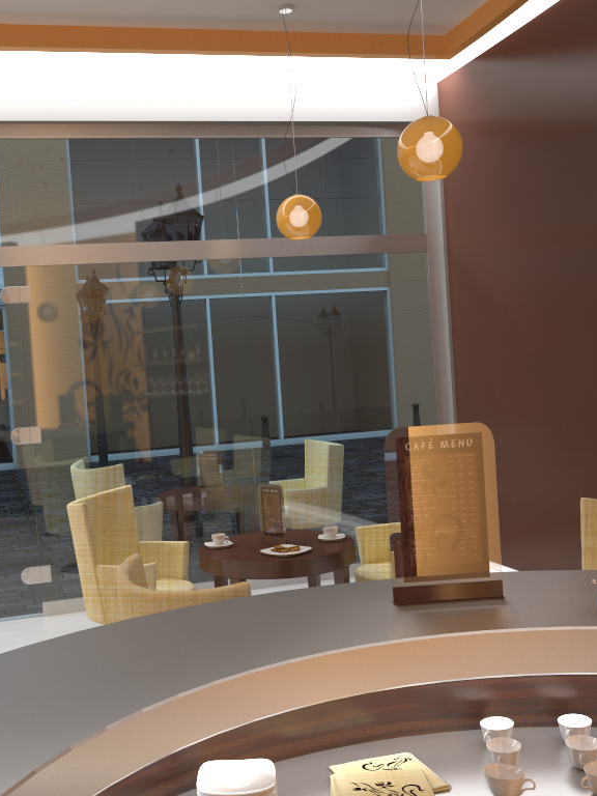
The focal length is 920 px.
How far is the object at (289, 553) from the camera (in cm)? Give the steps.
Endpoints: (260, 550), (310, 550)
True size ≈ 26.6 cm
Size in pixels = 310 - 260 = 50 px
Distance = focal length × true size / size in pixels = 920 × 26.6 / 50 = 489.4 cm
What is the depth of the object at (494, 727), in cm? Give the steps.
Endpoints: (479, 725), (513, 725)
True size ≈ 7.4 cm
Size in pixels = 513 - 479 = 34 px
Distance = focal length × true size / size in pixels = 920 × 7.4 / 34 = 200.2 cm
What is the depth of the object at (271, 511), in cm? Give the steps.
Endpoints: (267, 484), (271, 545)
True size ≈ 34.5 cm
Size in pixels = √((271 - 267)² + (545 - 484)²) = 61 px
Distance = focal length × true size / size in pixels = 920 × 34.5 / 61 = 520.3 cm
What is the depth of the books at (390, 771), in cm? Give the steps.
Endpoints: (331, 784), (450, 784)
True size ≈ 24.2 cm
Size in pixels = 450 - 331 = 119 px
Distance = focal length × true size / size in pixels = 920 × 24.2 / 119 = 187.1 cm
